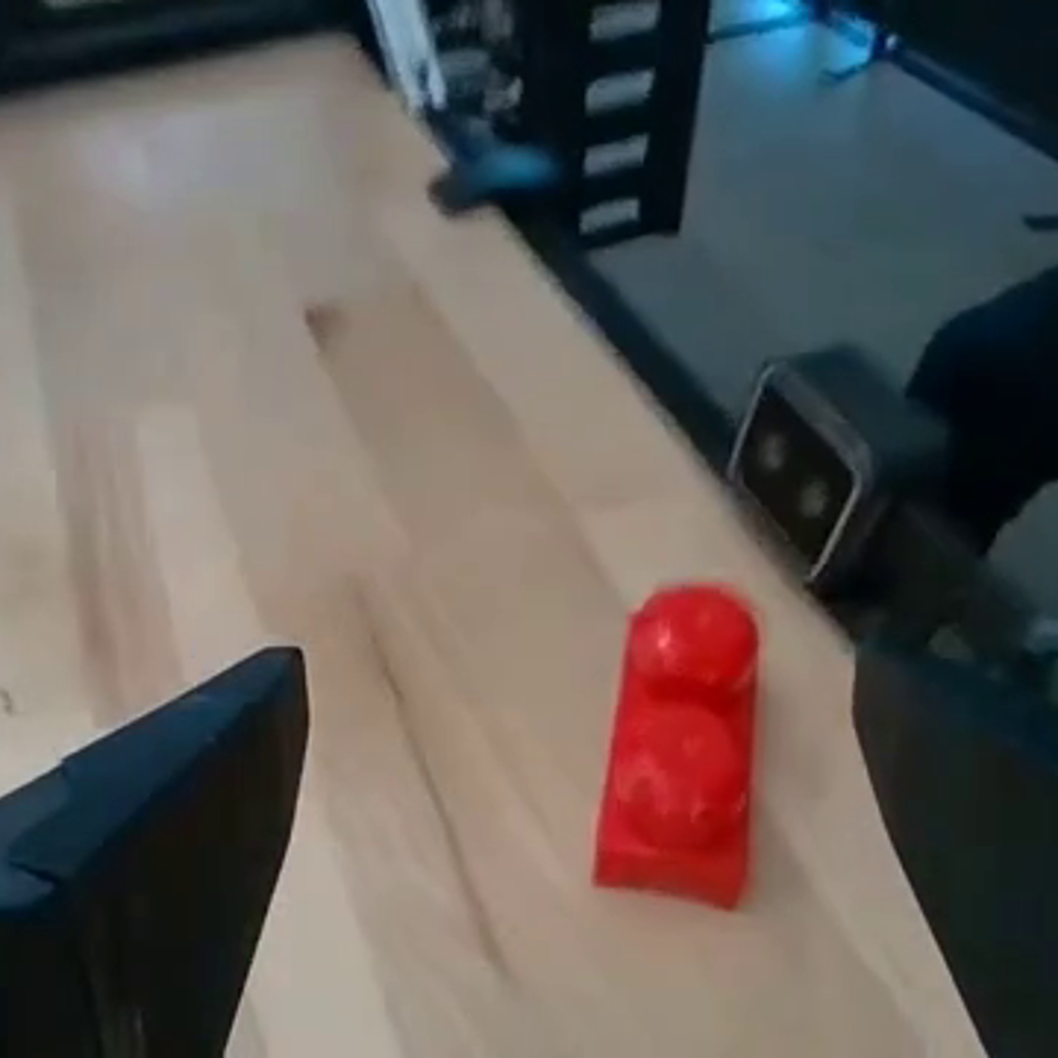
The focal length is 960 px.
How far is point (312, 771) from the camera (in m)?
0.227
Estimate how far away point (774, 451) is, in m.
0.247
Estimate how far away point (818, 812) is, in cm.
21.3
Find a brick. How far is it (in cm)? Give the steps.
Location: (683, 745)
Endpoints: (666, 894), (714, 583)
Apparent size = sqrt((714 - 666)^2 + (894 - 583)^2) = 315 px
True size: about 6.6 cm
Distance = focal length * true size / apparent size = 960 * 6.6 / 315 = 20.1 cm
